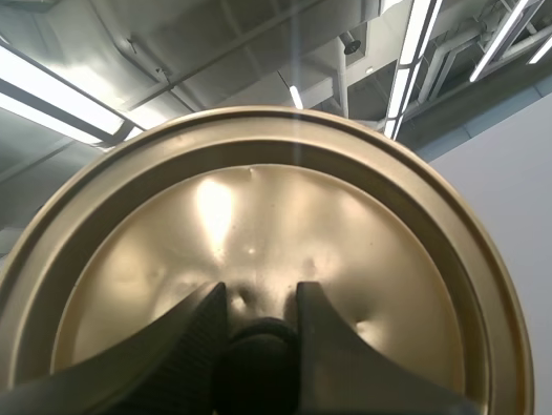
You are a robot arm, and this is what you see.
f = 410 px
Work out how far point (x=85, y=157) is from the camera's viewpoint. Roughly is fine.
206 cm.
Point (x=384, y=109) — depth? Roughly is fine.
340 cm.
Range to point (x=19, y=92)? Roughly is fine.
118 cm.
